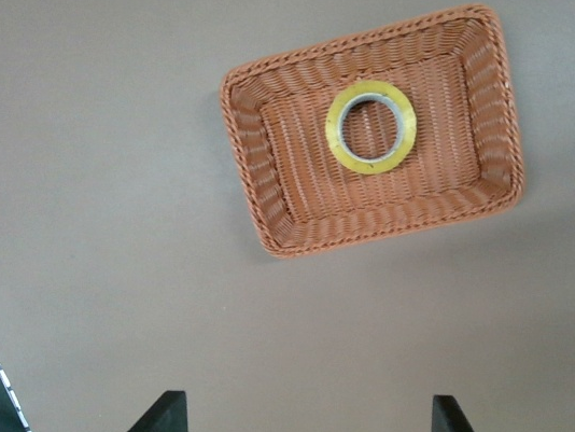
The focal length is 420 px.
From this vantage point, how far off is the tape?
50.3 cm
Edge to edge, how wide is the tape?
11.2 cm
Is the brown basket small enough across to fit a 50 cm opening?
yes
